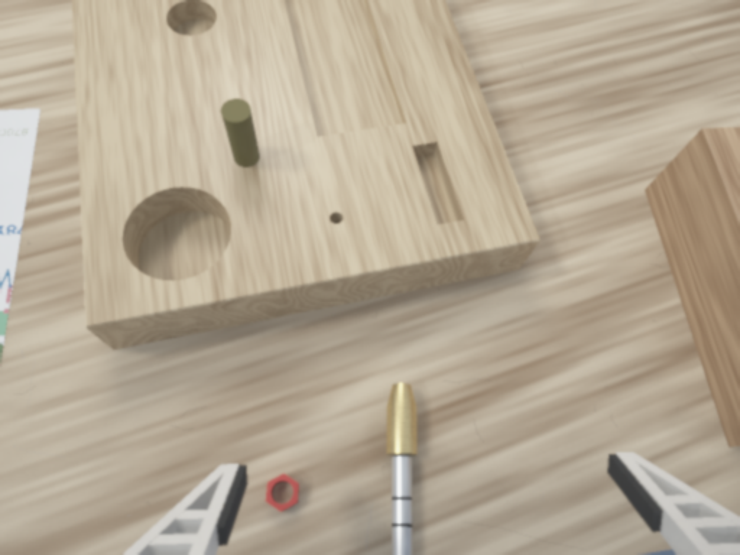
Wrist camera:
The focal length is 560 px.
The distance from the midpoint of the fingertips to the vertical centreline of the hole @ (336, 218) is 9 cm.
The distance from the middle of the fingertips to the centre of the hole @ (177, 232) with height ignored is 11 cm.
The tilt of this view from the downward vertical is 24°.
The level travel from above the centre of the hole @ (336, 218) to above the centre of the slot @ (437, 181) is 4 cm.
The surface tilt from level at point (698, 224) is 90°.
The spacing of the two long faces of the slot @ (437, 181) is 1 cm.
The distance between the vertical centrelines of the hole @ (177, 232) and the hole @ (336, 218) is 5 cm.
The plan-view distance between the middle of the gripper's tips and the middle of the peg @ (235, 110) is 12 cm.
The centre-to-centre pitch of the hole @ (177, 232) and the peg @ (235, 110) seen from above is 4 cm.
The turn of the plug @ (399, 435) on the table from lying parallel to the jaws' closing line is 87°.
